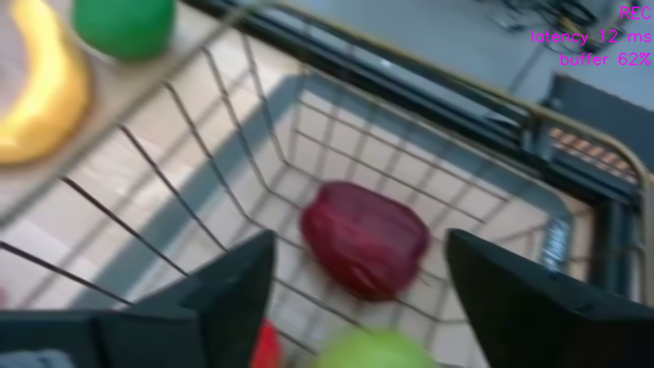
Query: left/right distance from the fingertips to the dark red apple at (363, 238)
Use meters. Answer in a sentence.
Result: The lateral shift required before the jaws line up with the dark red apple at (363, 238) is 0.010 m to the right.
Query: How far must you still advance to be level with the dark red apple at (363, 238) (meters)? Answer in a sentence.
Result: The fingertips would come level with the dark red apple at (363, 238) after a forward move of 0.069 m.
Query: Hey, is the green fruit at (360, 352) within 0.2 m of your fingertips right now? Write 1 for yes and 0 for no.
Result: 1
